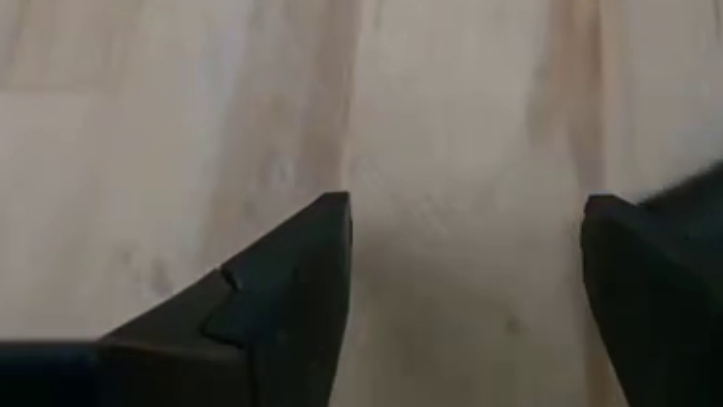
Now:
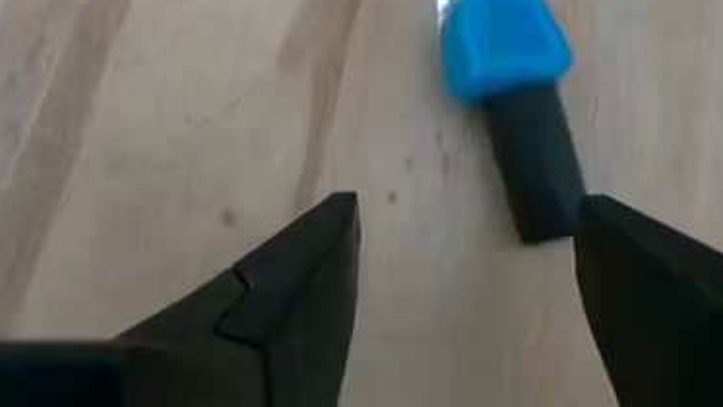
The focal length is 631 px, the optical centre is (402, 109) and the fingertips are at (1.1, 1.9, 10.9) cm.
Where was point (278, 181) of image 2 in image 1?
[559, 272]
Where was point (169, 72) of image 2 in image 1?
[410, 165]
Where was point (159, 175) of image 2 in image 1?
[424, 285]
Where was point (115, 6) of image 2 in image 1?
[338, 102]
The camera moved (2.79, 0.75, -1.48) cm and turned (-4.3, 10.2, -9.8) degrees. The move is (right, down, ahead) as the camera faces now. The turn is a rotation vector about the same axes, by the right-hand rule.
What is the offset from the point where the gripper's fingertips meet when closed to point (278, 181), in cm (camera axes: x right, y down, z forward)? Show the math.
Match in image 1: (559, 272)
Lens distortion: small
With the camera's turn undone = (559, 272) rotated by (4.3, -10.2, 9.8) degrees = (418, 233)
Disparity in x = 418 − 278 = 140 px
Pixels from centre = 418 − 402 = 16 px
Depth = (focal length × move right − pixels from centre × move ahead) / disparity = (631 × 2.79 − 16 × (-1.48)) / 140 = (1760.49 − (-23.68)) / 140 = 1784.17 / 140 = 12.7 cm
Right of the camera = (x − centre x) × depth / focal length = (278 − 402) × 12.7 / 631 = -2.5 cm
Down from the camera = (y − centre y) × depth / focal length = (181 − 109) × 12.7 / 631 = 1.4 cm
Offset = (right, down, depth) − fingertips = (-2.5, 1.4, 12.7) − (1.1, 1.9, 10.9) = (-3.6, -0.5, 1.8) cm
Between the fingers? no
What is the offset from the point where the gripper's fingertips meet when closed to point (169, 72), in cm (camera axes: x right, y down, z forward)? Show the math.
Match in image 1: (410, 165)
Lens distortion: small
With the camera's turn undone = (410, 165) rotated by (4.3, -10.2, 9.8) degrees = (292, 109)
Disparity in x = 292 − 169 = 123 px
Pixels from centre = 292 − 402 = -110 px
Depth = (focal length × move right − pixels from centre × move ahead) / disparity = (631 × 2.79 − (-110) × (-1.48)) / 123 = (1760.49 − 162.8) / 123 = 1597.69 / 123 = 13.0 cm
Right of the camera = (x − centre x) × depth / focal length = (169 − 402) × 13.0 / 631 = -4.8 cm
Down from the camera = (y − centre y) × depth / focal length = (72 − 109) × 13.0 / 631 = -0.8 cm
Offset = (right, down, depth) − fingertips = (-4.8, -0.8, 13.0) − (1.1, 1.9, 10.9) = (-5.9, -2.7, 2.1) cm
Between the fingers? no
